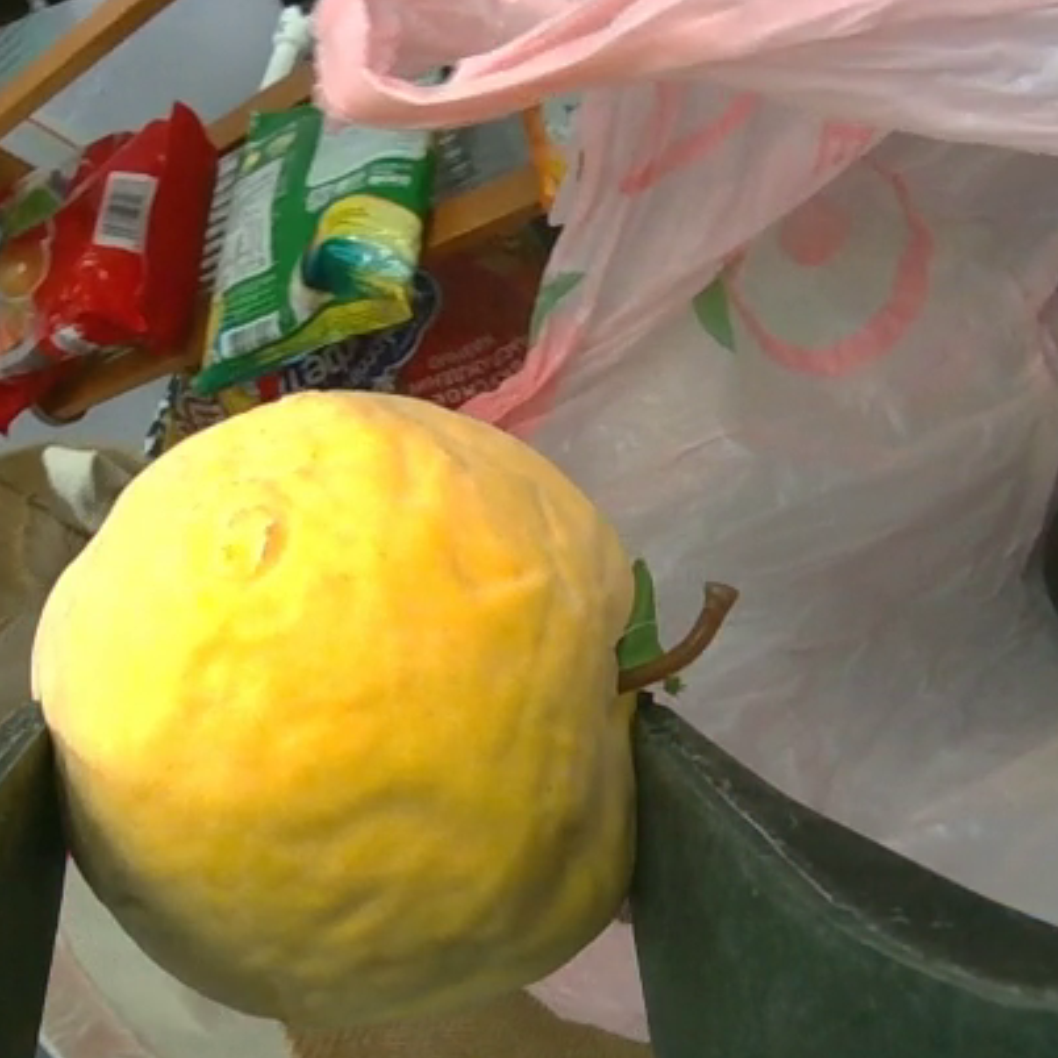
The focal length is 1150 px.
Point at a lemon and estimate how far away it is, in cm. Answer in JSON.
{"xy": [338, 709], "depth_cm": 11.1}
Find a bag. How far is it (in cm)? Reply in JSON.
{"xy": [904, 301], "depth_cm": 36.3}
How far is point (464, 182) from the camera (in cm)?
46.5
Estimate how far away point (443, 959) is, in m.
0.118
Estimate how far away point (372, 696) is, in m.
0.112
